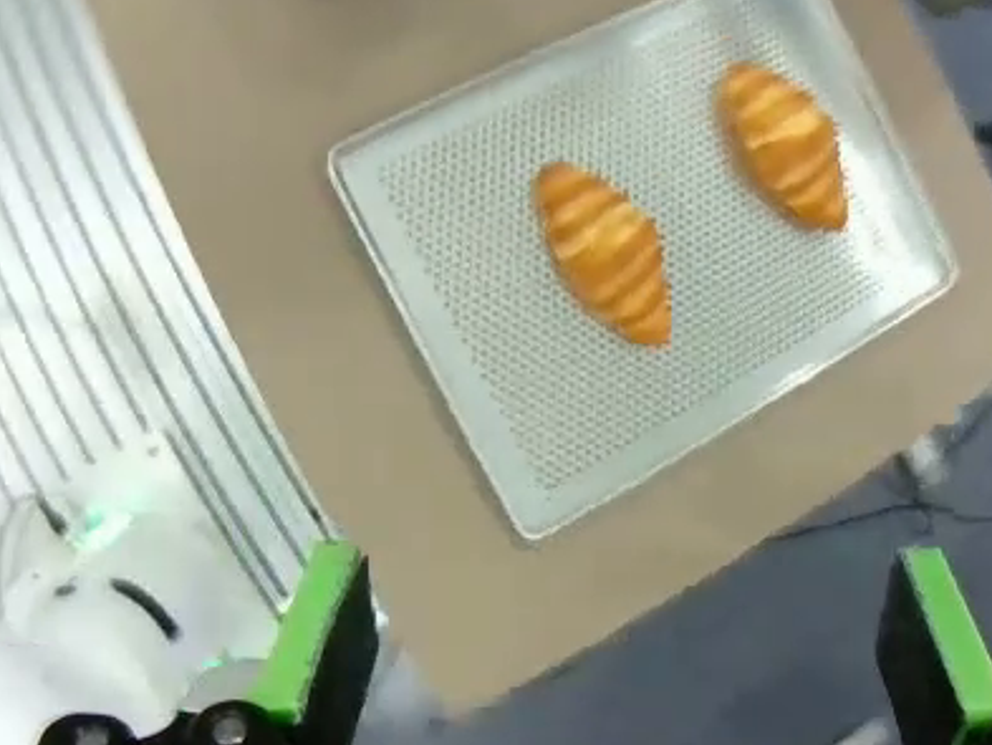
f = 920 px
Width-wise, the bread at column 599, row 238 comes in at 70 mm.
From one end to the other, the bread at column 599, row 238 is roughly 123 mm.
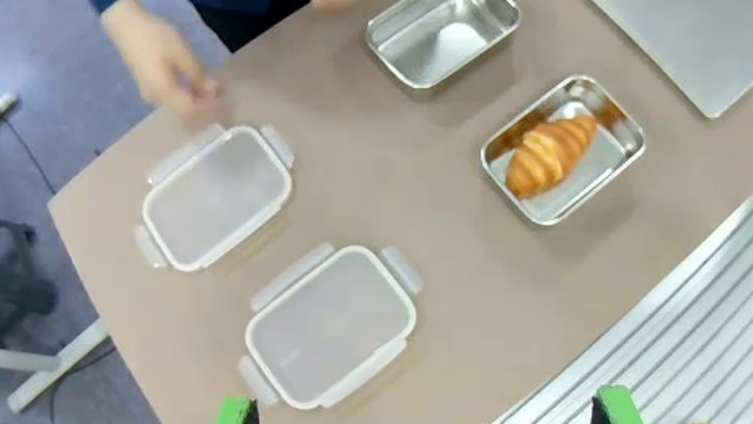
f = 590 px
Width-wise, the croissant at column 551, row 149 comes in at 68 mm.
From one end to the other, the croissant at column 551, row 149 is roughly 124 mm.
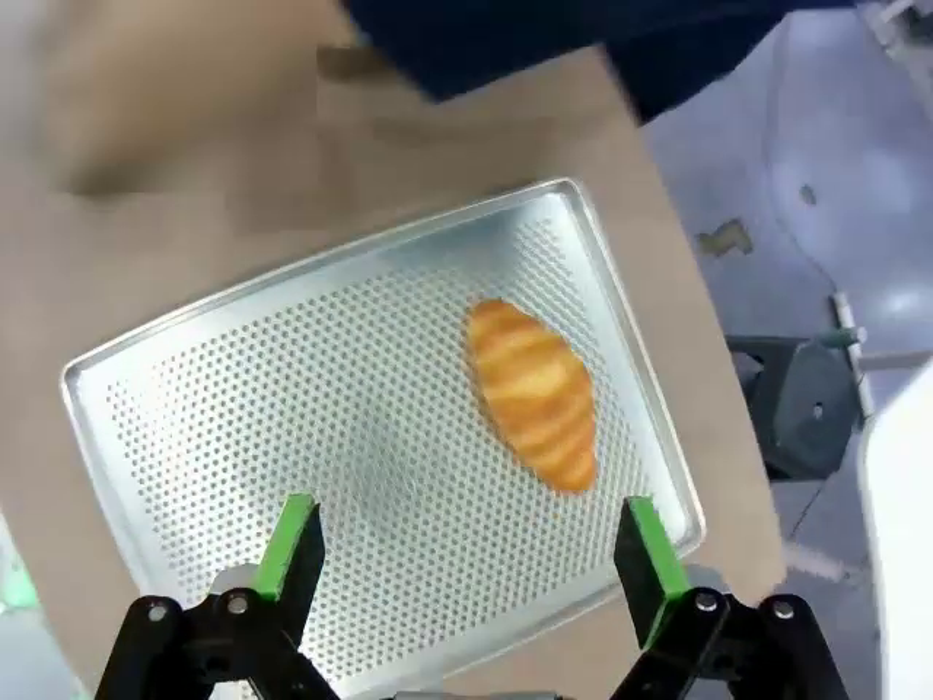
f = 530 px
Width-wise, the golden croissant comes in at 67 mm.
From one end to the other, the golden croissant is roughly 134 mm.
